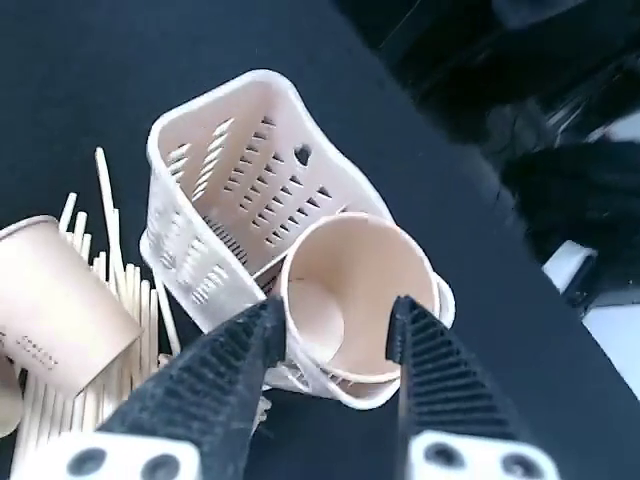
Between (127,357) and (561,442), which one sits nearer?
(127,357)

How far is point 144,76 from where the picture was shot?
1.154 feet

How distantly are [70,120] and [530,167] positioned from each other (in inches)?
47.82

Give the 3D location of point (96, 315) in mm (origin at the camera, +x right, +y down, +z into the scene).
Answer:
(-126, 40, 243)

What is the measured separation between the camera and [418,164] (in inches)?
16.83

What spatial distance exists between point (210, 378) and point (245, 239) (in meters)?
0.262

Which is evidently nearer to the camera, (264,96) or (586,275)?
(264,96)

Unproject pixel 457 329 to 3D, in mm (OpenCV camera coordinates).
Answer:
(112, 79, 403)

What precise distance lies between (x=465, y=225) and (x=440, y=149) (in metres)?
0.078

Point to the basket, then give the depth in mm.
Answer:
(230, 169), 307 mm

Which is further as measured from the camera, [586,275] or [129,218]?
[586,275]

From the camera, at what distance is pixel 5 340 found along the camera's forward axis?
0.746 feet

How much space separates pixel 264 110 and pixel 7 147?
0.627ft

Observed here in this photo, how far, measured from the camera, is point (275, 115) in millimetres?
249

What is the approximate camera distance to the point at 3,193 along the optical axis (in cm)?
29.8

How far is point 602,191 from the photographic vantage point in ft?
3.451

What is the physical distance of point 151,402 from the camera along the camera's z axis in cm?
8.8

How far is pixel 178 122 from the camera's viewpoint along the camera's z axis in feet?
0.664
